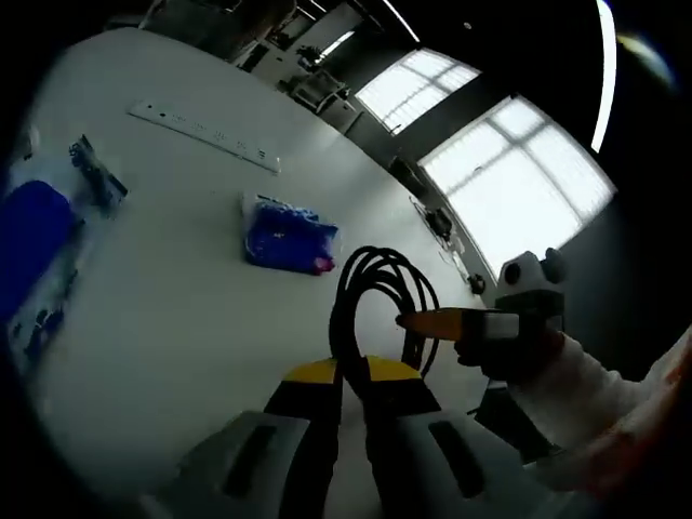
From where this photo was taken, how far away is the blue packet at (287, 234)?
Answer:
Maybe 276 millimeters.
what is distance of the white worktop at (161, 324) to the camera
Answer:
119 millimeters, roughly.
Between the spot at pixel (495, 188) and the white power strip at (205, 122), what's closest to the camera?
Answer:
Closer: the white power strip at (205, 122)
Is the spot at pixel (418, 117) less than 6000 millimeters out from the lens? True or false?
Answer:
True.
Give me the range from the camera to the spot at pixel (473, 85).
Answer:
Roughly 2146 millimeters.
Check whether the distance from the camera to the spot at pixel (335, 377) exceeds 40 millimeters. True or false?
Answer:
True.
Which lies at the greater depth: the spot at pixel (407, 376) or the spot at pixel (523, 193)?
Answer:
The spot at pixel (523, 193) is farther.
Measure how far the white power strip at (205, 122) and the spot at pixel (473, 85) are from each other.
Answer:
Around 3416 millimeters, point to point.
